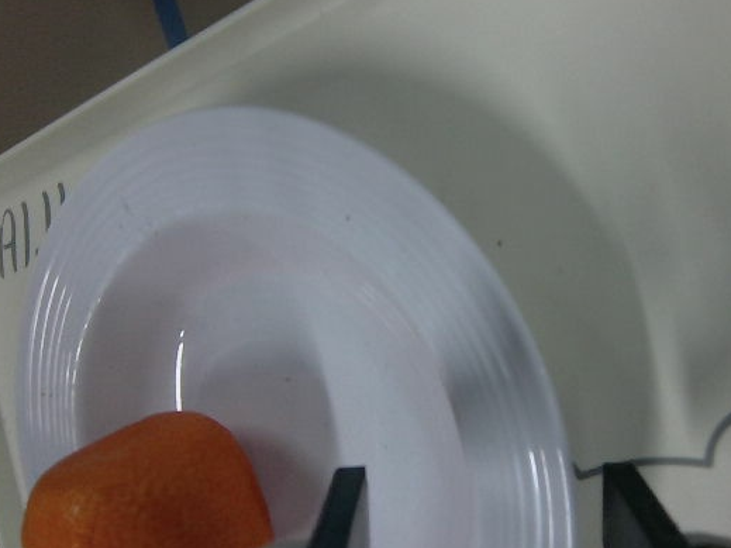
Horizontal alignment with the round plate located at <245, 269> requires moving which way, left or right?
left
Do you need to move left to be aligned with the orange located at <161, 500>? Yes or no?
yes
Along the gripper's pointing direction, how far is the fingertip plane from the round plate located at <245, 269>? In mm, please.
67 mm
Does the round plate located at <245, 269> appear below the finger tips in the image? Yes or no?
no
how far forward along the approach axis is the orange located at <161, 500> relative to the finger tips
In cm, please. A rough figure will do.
3 cm
